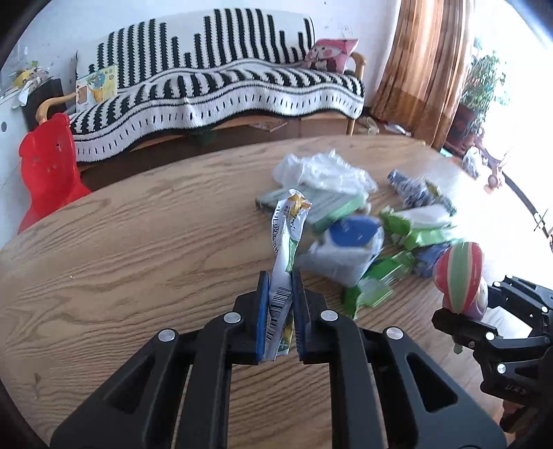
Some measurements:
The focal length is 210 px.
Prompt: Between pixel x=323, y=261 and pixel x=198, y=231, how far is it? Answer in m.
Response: 0.137 m

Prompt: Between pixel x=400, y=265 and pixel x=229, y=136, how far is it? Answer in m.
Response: 1.374 m

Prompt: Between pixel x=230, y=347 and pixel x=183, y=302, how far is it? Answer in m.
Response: 0.117 m

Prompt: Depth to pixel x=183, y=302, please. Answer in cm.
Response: 16.1 cm

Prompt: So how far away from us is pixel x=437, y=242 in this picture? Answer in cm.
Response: 17.9 cm

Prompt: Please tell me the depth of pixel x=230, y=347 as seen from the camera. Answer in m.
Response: 0.066 m

